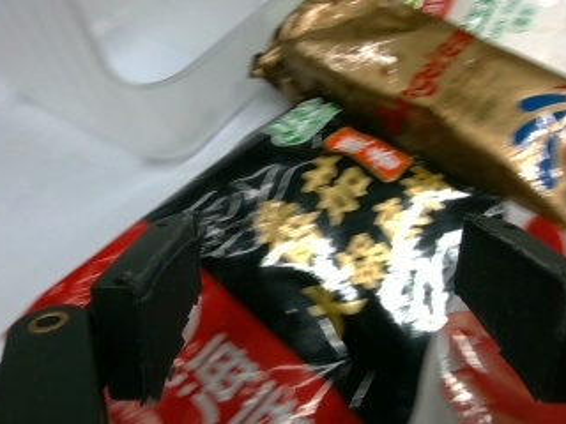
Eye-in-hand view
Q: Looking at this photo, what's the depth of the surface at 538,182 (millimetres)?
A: ~147 millimetres
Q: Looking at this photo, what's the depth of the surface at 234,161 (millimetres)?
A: ~145 millimetres
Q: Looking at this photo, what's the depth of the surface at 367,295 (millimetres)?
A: ~123 millimetres
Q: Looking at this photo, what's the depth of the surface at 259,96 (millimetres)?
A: ~223 millimetres
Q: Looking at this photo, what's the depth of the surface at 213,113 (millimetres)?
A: ~189 millimetres
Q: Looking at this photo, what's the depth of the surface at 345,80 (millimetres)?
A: ~177 millimetres
